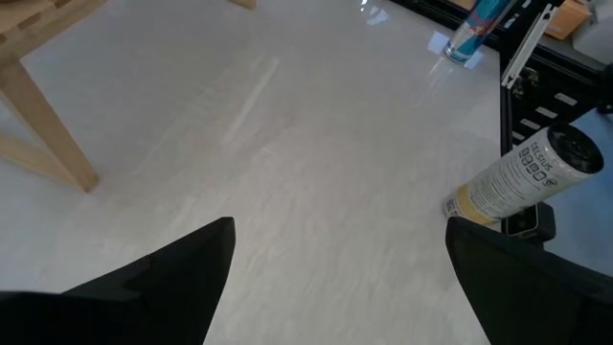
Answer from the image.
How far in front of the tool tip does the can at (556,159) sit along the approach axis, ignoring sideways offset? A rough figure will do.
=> 16 centimeters.
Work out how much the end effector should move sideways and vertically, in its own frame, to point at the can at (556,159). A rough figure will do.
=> Right: 20 centimeters, down: 2 centimeters.
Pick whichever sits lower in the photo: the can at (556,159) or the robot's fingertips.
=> The robot's fingertips.
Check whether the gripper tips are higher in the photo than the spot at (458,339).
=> Yes.
